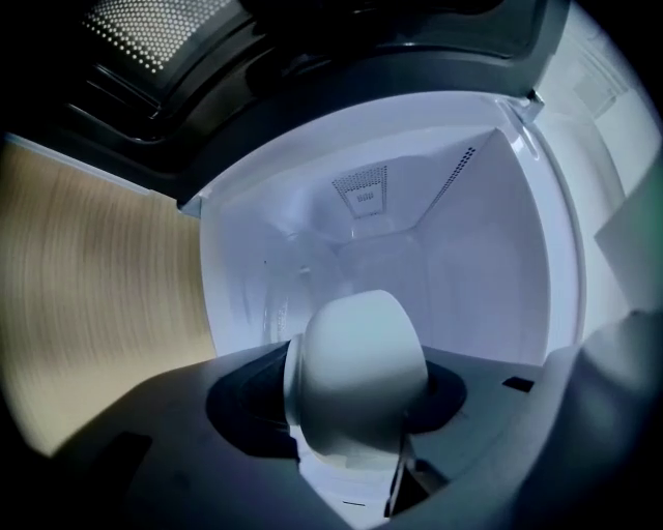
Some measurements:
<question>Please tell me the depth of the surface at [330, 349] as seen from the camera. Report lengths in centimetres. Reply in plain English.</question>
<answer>Approximately 7.9 cm.</answer>
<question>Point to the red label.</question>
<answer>The camera can't see the red label from here.</answer>
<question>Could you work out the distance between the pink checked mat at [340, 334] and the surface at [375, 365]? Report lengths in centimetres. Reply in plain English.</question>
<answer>No pink checked mat in view, so I can't say.</answer>
